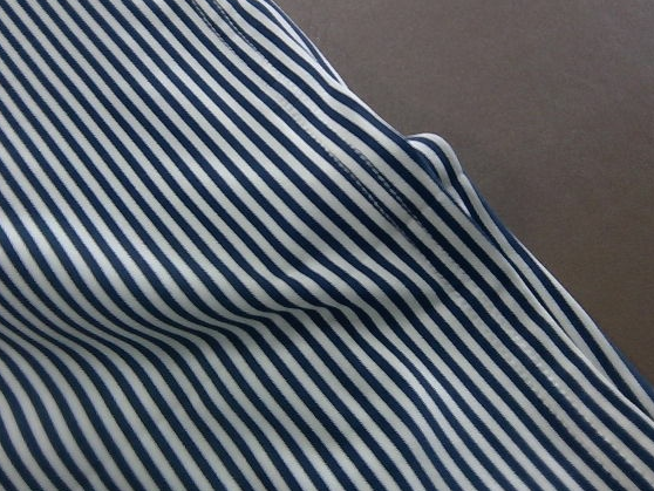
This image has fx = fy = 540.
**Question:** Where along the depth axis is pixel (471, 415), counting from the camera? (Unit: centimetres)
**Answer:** 16.9 cm

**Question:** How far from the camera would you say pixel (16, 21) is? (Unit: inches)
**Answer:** 8.3 in

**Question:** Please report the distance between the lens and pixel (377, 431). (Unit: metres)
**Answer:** 0.166 m

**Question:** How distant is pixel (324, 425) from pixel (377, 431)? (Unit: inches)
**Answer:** 0.7 in

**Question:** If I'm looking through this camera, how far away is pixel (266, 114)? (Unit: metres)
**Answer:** 0.195 m

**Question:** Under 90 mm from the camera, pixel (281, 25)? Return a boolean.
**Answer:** false

